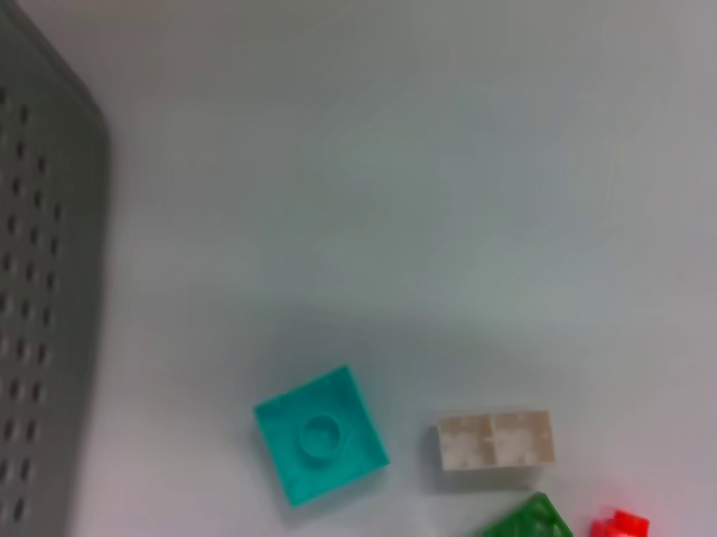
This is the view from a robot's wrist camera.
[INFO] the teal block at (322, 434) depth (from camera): 20.3 cm.
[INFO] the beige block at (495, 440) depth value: 19.4 cm.
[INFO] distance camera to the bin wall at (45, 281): 18.7 cm.
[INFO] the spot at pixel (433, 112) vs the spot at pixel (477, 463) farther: The spot at pixel (433, 112).
